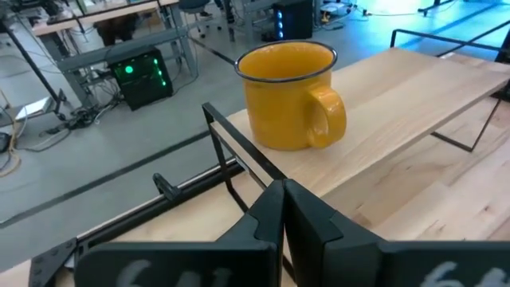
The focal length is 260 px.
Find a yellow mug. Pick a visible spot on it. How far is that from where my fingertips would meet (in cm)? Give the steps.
Where the fingertips would meet: pixel (281, 191), depth ≈ 11.0 cm
Yellow mug: pixel (295, 104), depth ≈ 26.1 cm
Forward = object depth − fingertip depth = 26.1 − 11.0 = 15.1 cm
Right of the fingertips ≈ 2.8 cm
Down from the fingertips ≈ -6.1 cm
Distance = √(forward² + right² + down²) = √(15.1² + 2.8² + (-6.1)²) = 16.5 cm
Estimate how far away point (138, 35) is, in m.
2.857
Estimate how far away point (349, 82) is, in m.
0.417
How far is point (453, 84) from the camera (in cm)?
37.6
